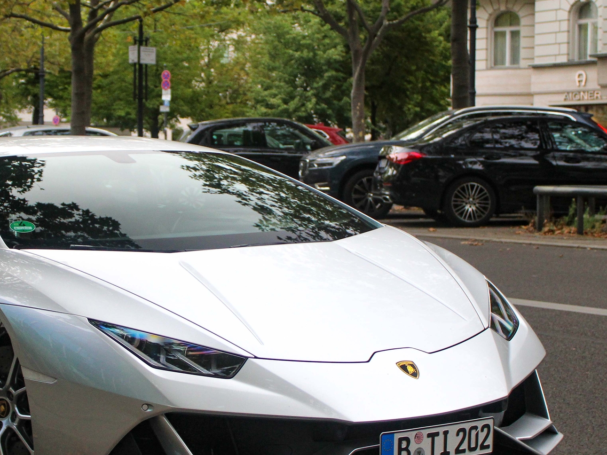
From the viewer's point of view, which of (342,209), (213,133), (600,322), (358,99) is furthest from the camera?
(358,99)

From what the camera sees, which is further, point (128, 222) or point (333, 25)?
point (333, 25)

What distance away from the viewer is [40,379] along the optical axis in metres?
3.47

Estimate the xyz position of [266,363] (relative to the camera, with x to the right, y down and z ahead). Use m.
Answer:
(-0.11, 0.38, 3.37)

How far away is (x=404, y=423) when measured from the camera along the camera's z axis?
3403 millimetres

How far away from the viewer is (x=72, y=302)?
11.6ft

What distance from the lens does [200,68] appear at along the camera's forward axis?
5432 centimetres

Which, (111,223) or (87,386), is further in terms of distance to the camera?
(111,223)

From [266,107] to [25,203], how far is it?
45442 millimetres

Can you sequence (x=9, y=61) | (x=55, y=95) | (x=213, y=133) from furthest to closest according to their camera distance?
(x=55, y=95)
(x=9, y=61)
(x=213, y=133)

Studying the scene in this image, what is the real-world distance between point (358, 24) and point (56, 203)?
3373 centimetres

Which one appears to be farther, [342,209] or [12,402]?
[342,209]

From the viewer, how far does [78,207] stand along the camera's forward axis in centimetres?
428

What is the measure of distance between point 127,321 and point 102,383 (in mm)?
208

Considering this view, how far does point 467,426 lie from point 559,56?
40736 mm

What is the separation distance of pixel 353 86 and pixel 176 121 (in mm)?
32702

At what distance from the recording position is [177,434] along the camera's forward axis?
10.8ft

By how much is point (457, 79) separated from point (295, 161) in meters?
3.15

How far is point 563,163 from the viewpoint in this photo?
16.8m

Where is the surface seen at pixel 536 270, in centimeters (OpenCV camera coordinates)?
(213, 40, 1113)

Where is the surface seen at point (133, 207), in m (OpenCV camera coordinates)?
(-0.62, -0.07, 4.37)

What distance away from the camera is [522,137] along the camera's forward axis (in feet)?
54.8

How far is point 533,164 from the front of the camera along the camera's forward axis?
1666 centimetres
